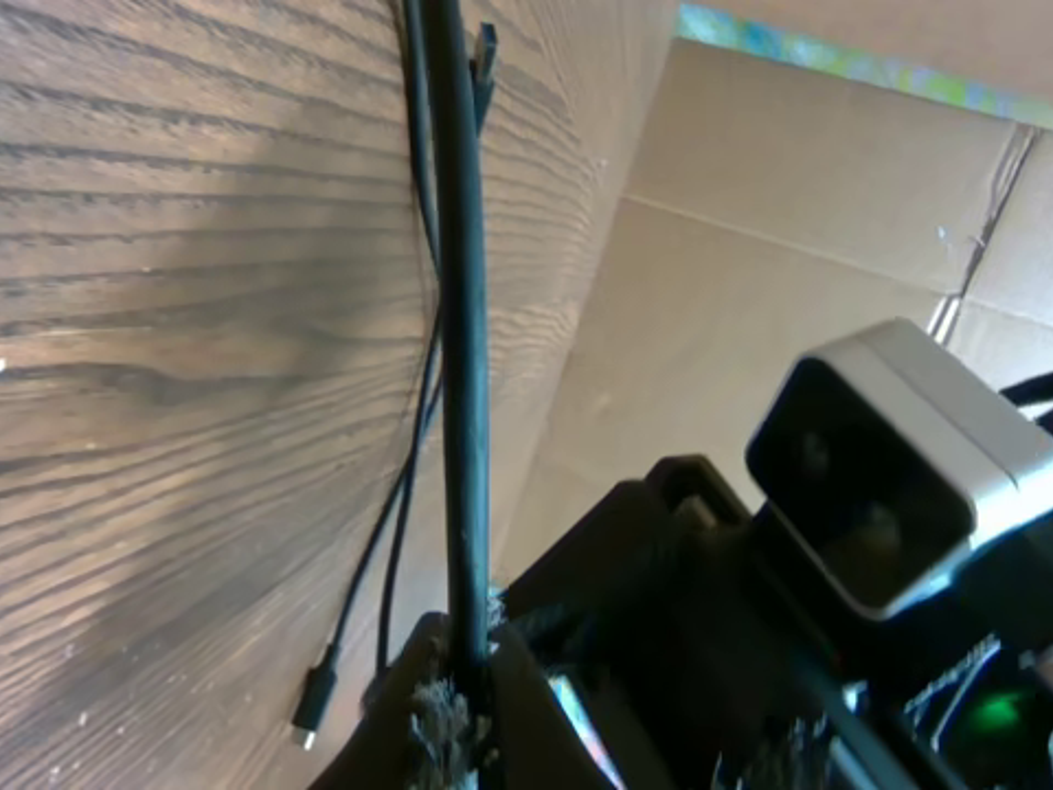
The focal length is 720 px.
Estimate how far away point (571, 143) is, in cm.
45.9
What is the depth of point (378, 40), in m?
0.17
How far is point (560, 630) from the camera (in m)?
0.17
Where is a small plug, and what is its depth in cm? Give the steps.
Pixel: (321, 681)
Edges: (299, 744), (331, 646)
Size in the image = √((331 − 299)² + (744 − 646)²) = 103 px
True size ≈ 4.3 cm
Depth = focal length × true size / size in the image = 720 × 4.3 / 103 = 30.1 cm
